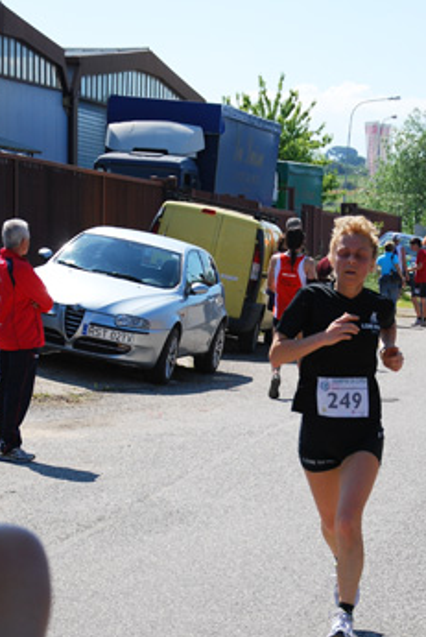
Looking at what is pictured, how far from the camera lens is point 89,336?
52.1 ft

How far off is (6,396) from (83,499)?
166cm

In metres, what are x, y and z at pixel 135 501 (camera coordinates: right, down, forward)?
(-0.51, 1.19, 9.02)

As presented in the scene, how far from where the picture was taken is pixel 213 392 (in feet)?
53.0

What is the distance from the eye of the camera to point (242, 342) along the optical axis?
21.7 m

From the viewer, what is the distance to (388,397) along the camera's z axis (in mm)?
15786

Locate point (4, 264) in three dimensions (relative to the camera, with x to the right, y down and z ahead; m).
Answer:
(-1.59, -0.41, 10.64)

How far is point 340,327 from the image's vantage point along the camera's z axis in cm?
589

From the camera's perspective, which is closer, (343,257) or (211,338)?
(343,257)

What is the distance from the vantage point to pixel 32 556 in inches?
68.3

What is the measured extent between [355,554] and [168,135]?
70.2 ft

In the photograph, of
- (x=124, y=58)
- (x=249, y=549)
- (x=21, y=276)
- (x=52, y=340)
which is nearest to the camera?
(x=249, y=549)

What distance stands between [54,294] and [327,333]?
10488mm

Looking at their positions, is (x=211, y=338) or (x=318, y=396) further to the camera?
(x=211, y=338)

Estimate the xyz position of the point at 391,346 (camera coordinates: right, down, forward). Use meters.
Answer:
(0.79, 0.12, 6.10)

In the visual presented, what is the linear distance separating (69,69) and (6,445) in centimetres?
3570

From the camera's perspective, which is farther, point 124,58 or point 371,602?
point 124,58

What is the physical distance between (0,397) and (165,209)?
36.2 ft

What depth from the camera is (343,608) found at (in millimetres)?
5902

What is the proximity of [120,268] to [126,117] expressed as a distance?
36.9 feet

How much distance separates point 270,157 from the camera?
31845mm

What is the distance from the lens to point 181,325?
16.8 meters

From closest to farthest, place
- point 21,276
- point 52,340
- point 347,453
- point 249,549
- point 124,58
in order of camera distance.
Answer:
point 347,453 < point 249,549 < point 21,276 < point 52,340 < point 124,58
